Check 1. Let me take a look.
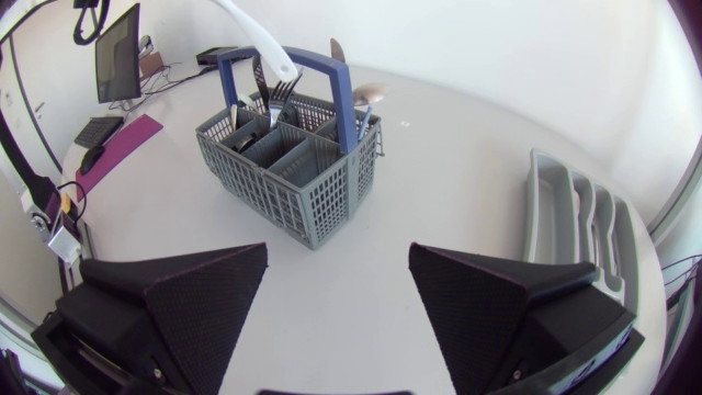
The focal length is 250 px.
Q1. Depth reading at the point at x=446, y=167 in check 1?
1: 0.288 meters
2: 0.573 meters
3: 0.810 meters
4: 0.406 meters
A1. 4

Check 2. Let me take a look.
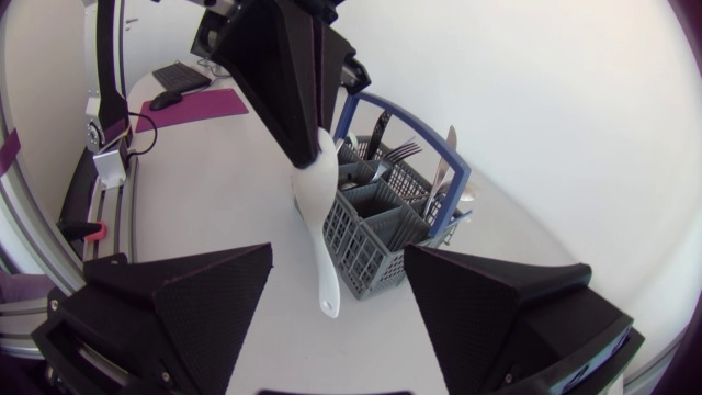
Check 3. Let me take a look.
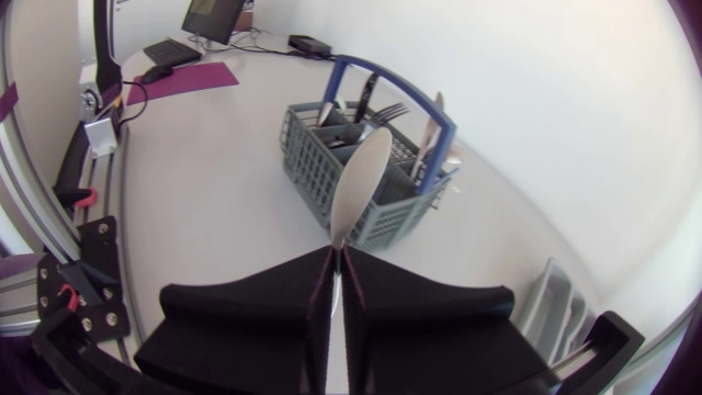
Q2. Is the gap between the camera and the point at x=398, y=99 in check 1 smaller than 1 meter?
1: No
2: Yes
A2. 2

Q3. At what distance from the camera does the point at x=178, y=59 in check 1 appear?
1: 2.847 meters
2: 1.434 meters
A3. 2

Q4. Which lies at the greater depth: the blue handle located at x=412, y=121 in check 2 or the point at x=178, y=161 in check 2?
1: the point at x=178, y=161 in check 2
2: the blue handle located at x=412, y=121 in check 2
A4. 1

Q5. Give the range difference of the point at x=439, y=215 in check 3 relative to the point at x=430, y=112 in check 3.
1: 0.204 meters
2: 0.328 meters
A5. 1

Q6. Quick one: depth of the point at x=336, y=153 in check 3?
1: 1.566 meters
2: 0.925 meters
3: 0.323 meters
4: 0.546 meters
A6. 3

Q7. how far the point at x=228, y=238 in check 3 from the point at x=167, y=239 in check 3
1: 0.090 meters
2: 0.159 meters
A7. 1

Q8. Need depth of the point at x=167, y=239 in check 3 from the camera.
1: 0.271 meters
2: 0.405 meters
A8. 1

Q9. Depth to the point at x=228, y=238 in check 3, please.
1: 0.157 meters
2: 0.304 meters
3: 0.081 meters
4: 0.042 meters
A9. 2

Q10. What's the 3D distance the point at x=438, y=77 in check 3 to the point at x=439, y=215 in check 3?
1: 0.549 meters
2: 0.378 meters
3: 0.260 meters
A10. 1

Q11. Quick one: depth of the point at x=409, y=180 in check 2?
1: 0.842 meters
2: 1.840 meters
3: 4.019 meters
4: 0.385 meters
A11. 4

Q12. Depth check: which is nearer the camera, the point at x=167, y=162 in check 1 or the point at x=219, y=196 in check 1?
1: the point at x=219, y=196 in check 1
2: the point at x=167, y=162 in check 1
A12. 1

